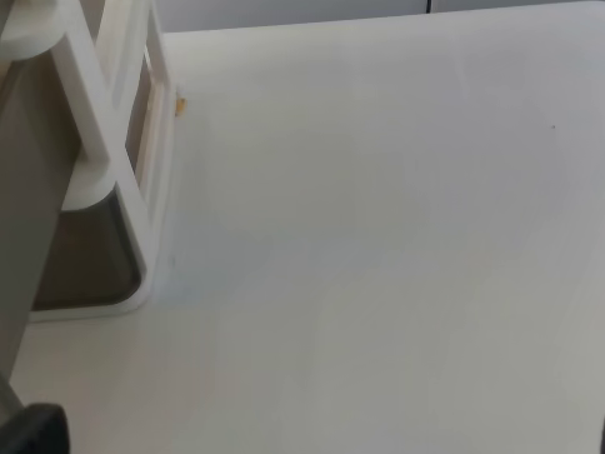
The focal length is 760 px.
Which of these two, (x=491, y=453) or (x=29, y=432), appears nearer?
(x=29, y=432)

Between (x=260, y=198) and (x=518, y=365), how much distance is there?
7.43 inches

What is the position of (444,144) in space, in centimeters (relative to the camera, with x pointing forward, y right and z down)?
(51.0, 9.5, -5.5)

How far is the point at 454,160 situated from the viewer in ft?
1.640

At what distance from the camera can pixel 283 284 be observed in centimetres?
44.2

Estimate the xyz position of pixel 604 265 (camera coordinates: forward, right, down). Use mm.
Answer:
(437, 173, 22)

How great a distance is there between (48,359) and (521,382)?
25.3 centimetres

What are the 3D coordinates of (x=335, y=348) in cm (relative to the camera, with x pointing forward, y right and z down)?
(41.2, 1.8, 6.6)

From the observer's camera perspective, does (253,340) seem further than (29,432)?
Yes

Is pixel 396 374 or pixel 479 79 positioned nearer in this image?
pixel 396 374

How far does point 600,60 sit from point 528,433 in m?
0.309

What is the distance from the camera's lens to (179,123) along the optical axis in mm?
535

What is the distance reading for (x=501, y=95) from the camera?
1.771ft

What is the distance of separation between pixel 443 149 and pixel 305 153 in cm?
9.2

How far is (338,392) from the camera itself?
0.394 metres

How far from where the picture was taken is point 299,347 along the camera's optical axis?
0.414 metres

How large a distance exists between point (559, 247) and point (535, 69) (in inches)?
6.60

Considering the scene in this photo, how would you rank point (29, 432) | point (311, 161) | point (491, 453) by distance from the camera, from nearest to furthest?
1. point (29, 432)
2. point (491, 453)
3. point (311, 161)

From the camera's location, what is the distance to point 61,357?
0.420 metres

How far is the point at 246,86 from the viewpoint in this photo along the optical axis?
1.827ft

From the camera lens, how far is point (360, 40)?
0.586m

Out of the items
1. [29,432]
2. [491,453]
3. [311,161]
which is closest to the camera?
[29,432]

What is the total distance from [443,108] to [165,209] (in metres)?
0.205
